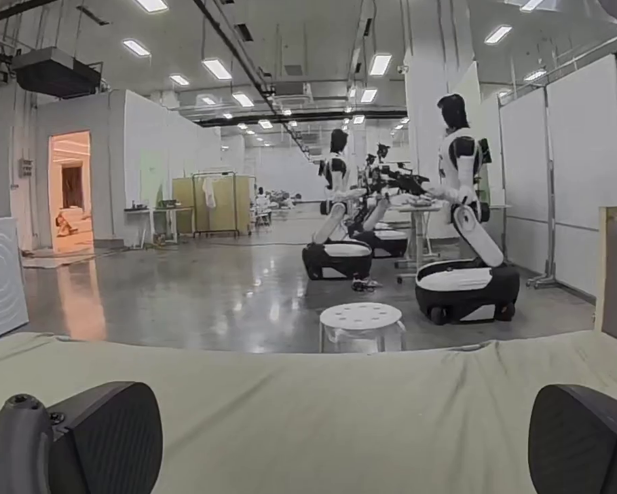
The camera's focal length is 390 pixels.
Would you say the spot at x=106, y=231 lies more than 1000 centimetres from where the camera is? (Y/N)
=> N
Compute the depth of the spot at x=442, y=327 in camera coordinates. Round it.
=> The spot at x=442, y=327 sits about 237 centimetres away.
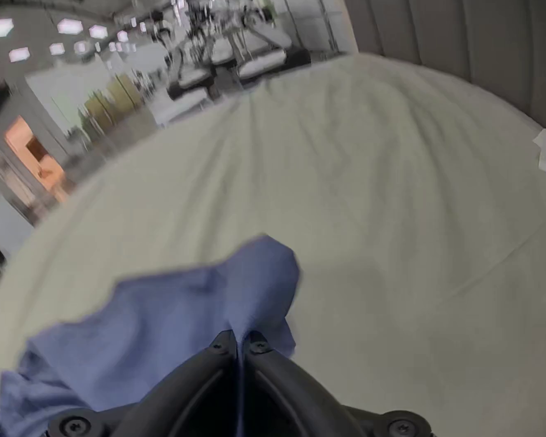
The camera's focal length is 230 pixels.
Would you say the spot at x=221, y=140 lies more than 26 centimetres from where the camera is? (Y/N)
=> Y
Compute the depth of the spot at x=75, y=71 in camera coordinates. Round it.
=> The spot at x=75, y=71 sits about 436 centimetres away.
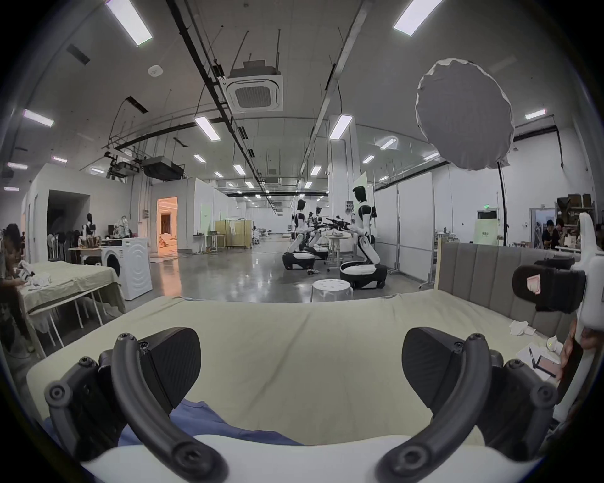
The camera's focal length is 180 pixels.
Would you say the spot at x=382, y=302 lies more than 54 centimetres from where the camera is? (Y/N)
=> Y
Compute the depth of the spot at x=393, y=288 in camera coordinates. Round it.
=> The spot at x=393, y=288 sits about 245 centimetres away.
